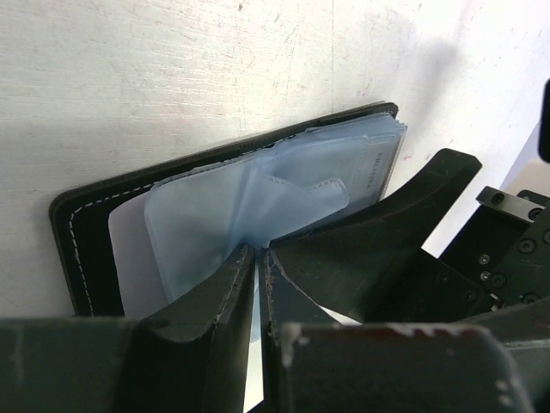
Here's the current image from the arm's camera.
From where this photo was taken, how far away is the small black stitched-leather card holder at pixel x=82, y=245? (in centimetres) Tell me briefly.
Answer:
9.7 cm.
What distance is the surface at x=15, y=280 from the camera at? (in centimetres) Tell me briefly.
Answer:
The surface at x=15, y=280 sits about 8.9 cm away.
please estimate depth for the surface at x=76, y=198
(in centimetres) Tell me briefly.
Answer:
Approximately 9.0 cm.
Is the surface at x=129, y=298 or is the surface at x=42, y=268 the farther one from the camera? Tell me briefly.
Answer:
Looks like the surface at x=129, y=298.
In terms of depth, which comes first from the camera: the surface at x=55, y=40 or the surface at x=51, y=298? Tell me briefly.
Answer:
The surface at x=55, y=40 sits closer.
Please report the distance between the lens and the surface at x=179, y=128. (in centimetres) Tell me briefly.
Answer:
10.3 cm.
